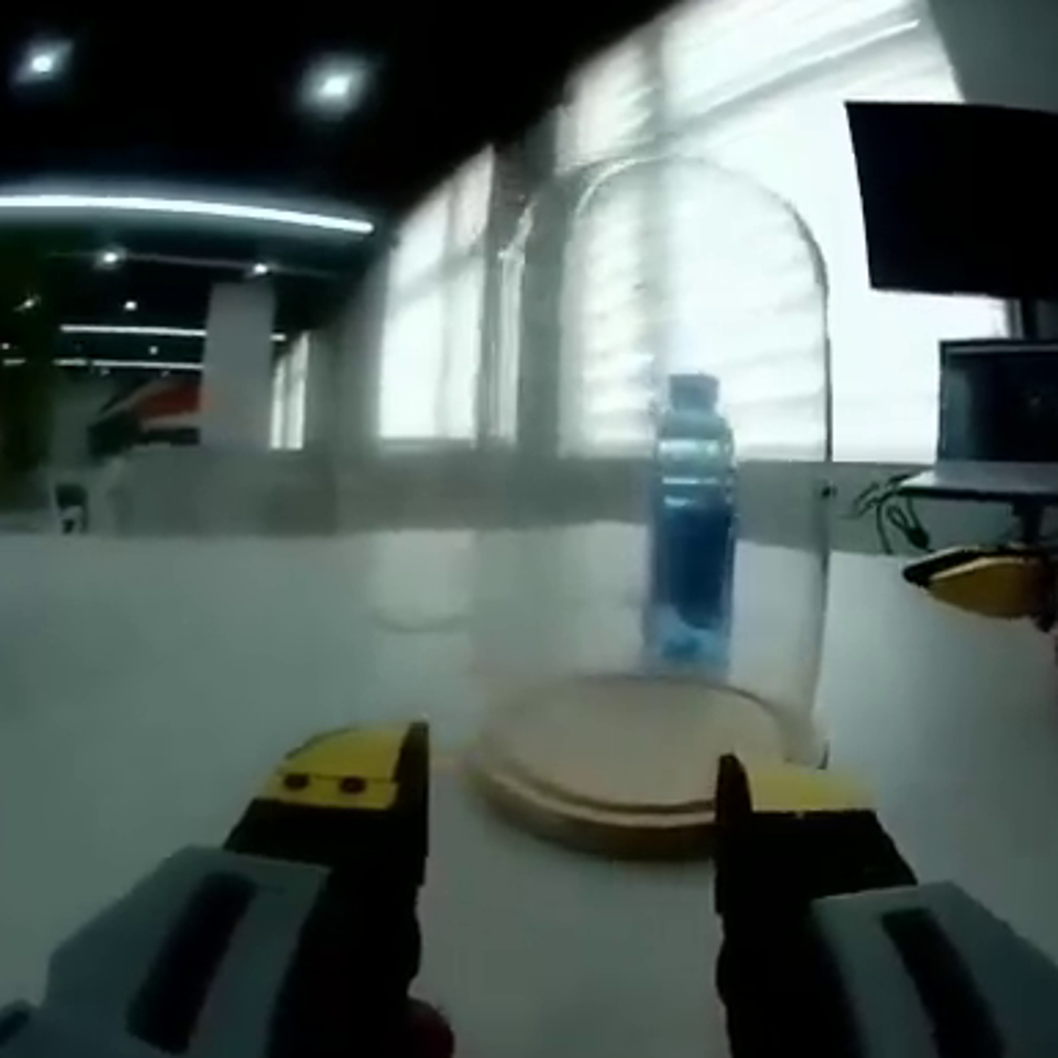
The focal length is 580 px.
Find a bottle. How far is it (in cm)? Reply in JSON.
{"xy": [688, 616], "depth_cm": 23.7}
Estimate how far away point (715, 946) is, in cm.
13.2
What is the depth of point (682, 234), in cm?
22.2
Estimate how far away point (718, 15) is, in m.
1.713
